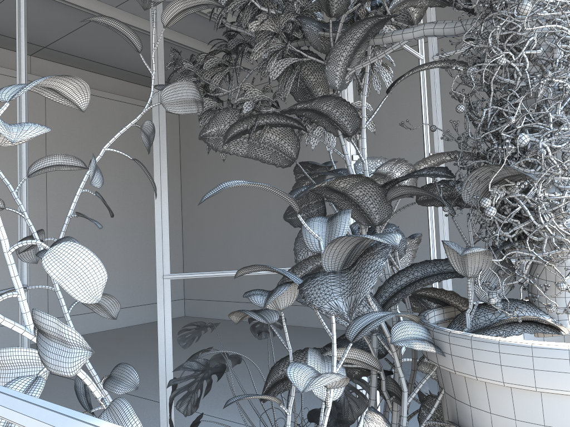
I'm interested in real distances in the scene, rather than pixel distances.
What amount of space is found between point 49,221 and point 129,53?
2.85 m

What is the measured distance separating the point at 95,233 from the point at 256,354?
364 cm

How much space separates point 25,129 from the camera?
480 mm

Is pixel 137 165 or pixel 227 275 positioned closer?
pixel 227 275

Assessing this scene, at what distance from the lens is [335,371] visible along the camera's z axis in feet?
2.67

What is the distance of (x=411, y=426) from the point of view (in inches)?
131

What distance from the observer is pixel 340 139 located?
1349 mm

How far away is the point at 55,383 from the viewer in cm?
478

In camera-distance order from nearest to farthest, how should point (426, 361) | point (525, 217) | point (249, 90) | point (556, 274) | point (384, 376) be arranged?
point (556, 274)
point (525, 217)
point (384, 376)
point (249, 90)
point (426, 361)

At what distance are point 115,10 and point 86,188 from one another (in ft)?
9.21

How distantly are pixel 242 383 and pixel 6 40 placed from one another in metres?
5.98

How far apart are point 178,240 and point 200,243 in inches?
19.2

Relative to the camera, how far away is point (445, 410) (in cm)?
102

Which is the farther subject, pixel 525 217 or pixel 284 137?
pixel 284 137

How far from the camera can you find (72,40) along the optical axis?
7.14 m

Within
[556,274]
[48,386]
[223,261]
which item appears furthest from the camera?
[223,261]

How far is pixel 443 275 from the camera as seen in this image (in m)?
1.08

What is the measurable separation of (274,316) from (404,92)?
235 inches

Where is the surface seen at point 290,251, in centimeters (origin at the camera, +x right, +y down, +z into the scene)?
(8, 58, 761)

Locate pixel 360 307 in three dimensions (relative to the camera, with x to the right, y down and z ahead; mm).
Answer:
(164, 205, 1074)

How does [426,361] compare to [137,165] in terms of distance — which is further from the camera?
[137,165]

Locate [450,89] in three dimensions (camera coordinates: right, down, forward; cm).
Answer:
(205, -153, 612)

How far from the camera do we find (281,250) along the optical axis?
25.3ft
